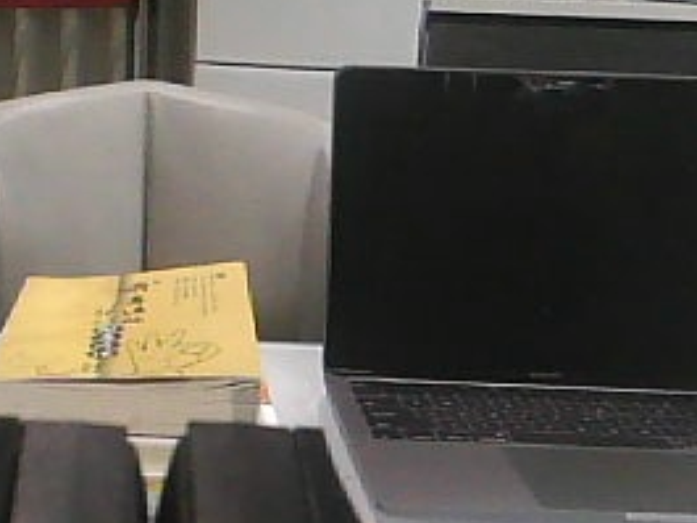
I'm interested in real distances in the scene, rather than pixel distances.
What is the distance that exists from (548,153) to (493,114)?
45 mm

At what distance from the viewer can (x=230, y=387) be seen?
2.134 feet

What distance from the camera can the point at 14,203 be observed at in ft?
3.436

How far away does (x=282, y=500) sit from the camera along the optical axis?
0.103m

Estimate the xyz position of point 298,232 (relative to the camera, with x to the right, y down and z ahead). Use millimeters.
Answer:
(-42, -24, 1092)

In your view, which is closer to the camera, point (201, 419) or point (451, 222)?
point (201, 419)

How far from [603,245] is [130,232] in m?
0.416

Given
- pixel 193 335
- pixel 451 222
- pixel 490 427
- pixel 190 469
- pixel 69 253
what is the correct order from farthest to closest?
1. pixel 69 253
2. pixel 451 222
3. pixel 490 427
4. pixel 193 335
5. pixel 190 469

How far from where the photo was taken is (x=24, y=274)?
3.448ft

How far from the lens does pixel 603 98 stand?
88.0 cm

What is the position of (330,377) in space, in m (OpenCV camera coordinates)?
(-0.013, 0.077, 0.865)

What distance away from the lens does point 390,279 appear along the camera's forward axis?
2.854 feet

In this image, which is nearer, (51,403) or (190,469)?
(190,469)

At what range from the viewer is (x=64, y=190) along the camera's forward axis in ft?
3.520

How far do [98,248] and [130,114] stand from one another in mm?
122

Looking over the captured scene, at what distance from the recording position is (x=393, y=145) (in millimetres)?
861

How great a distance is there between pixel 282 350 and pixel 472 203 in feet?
0.570

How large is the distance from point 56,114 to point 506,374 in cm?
44.9

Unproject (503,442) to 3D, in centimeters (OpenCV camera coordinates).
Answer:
(8.8, 10.5, 77.3)

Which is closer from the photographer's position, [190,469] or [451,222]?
[190,469]

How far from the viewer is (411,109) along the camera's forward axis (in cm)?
86.0

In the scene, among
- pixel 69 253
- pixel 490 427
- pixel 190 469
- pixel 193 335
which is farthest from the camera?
pixel 69 253

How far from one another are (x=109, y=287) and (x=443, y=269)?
22.2 cm
